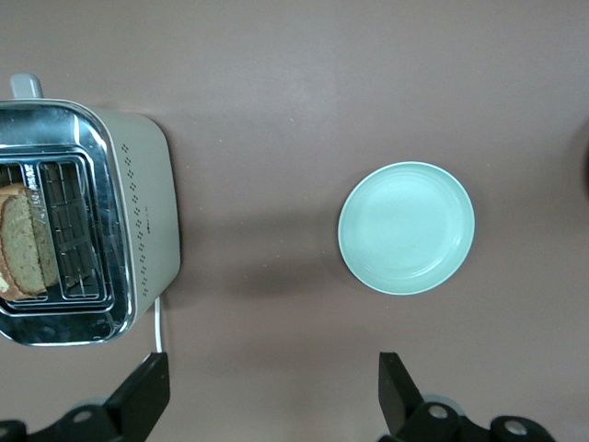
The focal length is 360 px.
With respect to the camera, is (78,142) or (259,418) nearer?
(78,142)

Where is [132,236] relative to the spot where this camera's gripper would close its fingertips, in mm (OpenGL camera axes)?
(-160, 51, -204)

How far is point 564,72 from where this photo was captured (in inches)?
19.53

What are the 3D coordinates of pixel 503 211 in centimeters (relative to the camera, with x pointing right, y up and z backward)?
(31.3, 2.1, -53.8)

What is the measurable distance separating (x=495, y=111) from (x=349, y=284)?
0.33 meters

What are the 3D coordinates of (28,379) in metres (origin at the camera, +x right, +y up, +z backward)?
(-0.443, -0.255, -0.584)

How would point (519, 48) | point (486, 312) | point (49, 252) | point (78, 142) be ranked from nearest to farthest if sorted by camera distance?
point (78, 142) → point (49, 252) → point (519, 48) → point (486, 312)

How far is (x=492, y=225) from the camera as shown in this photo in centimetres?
54.2

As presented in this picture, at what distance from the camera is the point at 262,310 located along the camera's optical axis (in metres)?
0.56

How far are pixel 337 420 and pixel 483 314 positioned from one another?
30.4cm

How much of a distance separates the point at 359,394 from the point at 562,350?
34.7 cm

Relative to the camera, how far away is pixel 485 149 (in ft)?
1.70

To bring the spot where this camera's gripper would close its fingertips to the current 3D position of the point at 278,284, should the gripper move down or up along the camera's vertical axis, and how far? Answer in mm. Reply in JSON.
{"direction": "down", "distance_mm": 31}

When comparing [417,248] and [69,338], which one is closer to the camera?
[69,338]

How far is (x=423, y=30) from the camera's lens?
481 millimetres

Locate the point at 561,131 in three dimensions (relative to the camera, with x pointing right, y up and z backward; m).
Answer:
(0.384, 0.136, -0.513)

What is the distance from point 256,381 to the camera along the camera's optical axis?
0.59m

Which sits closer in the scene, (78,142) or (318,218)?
(78,142)

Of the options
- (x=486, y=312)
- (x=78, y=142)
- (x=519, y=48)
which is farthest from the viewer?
(x=486, y=312)

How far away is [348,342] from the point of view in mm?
579

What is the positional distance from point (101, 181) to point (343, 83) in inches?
13.14

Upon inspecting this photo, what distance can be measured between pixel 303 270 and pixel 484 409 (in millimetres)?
406

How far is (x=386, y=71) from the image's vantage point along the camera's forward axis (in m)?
0.49

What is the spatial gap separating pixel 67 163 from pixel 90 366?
39.8cm

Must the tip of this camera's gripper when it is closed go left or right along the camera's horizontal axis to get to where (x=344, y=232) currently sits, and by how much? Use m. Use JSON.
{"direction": "right", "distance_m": 0.080}

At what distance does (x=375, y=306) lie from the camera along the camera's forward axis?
0.57 meters

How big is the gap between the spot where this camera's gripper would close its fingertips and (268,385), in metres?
0.48
